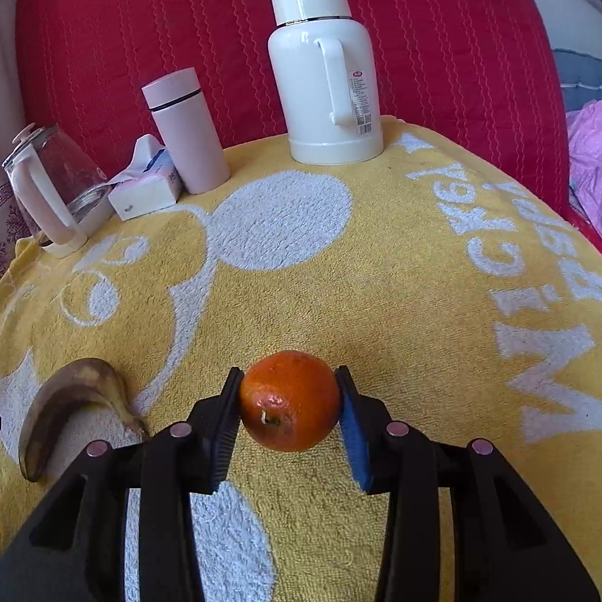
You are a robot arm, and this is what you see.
How wide does the orange measure? Round it.
0.04 metres

The orange @ <290, 401> to the yellow towel @ <413, 267>, how far? Round it.
0.13 metres

